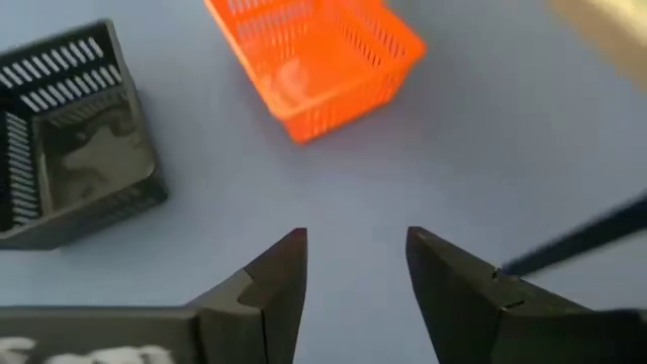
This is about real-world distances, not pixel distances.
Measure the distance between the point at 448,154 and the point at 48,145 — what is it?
0.299 m

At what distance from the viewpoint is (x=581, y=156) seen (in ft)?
0.737

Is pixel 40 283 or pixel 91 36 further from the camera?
pixel 91 36

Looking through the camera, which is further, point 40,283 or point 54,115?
point 54,115

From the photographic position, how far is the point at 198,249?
0.208m

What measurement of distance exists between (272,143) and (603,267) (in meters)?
0.223

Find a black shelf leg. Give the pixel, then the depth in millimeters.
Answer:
(576, 243), 197 millimeters

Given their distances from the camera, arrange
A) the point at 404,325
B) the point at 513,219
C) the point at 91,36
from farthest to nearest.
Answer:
1. the point at 91,36
2. the point at 513,219
3. the point at 404,325

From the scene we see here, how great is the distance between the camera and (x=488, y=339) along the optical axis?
0.204 ft

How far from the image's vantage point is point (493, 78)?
26.0cm

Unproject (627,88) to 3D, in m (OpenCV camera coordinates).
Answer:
(0.232, -0.074, 0.249)

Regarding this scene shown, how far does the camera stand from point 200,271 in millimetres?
201

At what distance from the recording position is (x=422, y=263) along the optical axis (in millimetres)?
92

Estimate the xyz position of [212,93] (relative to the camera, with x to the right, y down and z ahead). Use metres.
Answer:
(-0.091, -0.074, 0.265)

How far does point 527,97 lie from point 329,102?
0.164 meters

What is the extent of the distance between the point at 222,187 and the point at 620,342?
0.217 meters

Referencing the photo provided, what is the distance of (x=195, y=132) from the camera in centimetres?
24.9

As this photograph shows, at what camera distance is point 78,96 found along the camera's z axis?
259 millimetres
